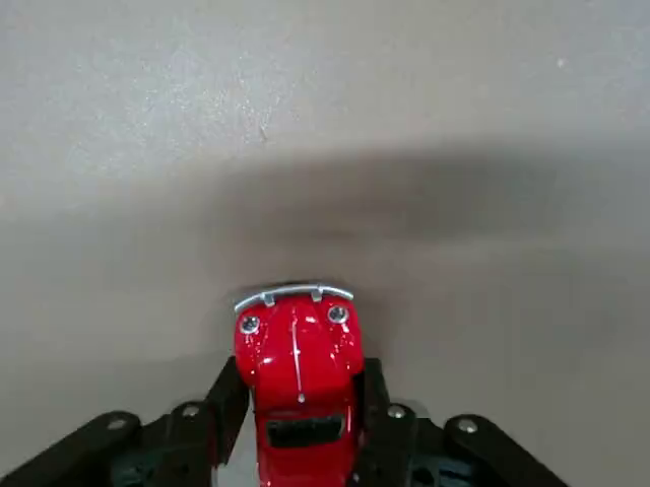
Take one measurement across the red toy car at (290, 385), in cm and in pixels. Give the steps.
Physical span ≈ 3.4 cm
Edges: (248, 385), (353, 385)
Span in pixels = 353 − 248 = 105 px
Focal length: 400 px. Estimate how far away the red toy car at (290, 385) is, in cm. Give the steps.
Distance from the camera = focal length × physical span ÷ span in pixels = 400 × 3.4 ÷ 105 = 13.0 cm
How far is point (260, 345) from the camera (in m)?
0.128
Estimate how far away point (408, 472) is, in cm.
7.8
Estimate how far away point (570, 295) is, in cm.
14.7
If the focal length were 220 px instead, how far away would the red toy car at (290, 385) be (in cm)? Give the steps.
Distance from the camera = focal length × physical span ÷ span in pixels = 220 × 3.4 ÷ 105 = 7.1 cm
